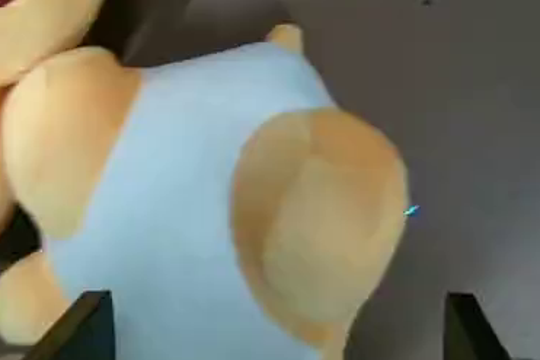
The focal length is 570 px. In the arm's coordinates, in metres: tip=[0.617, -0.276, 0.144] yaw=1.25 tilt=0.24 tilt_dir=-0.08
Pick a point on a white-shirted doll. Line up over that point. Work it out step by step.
White-shirted doll: at (210, 231)
Spot straight below the gripper: (283, 274)
Offset right in the image ≈ -0.024 m
Offset up in the image ≈ 0.003 m
Image right, in the arm's axes = (cos(yaw), sin(yaw)) = (cos(1.25), sin(1.25)) = (0.315, 0.949)
Image up, in the arm's axes = (-sin(yaw), cos(yaw)) = (-0.949, 0.315)
Move = offset right × image right + offset up × image up = -0.024 × (0.315, 0.949) + 0.003 × (-0.949, 0.315) = (-0.010, -0.022) m
New position = tip + move = (0.617, -0.276) + (-0.010, -0.022) = (0.607, -0.298) m
Distance to move = √((-0.010)² + (-0.022)²) = 0.024 m
Already lined up (within 0.02 m)? 0.024 ≥ 0.02, so no
